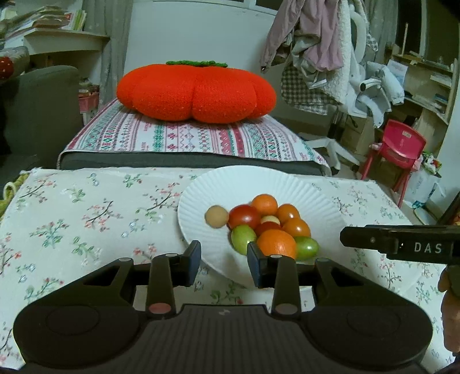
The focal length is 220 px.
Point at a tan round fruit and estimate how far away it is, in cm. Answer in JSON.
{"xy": [216, 216], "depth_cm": 24.2}
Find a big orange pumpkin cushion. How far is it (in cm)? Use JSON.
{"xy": [195, 92], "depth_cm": 34.3}
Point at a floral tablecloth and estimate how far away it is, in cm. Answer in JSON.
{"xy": [86, 213], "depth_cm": 24.4}
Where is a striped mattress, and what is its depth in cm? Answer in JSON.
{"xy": [187, 138], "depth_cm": 37.5}
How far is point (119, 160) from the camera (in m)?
0.331
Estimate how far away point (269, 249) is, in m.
0.190
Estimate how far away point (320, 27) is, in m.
0.688
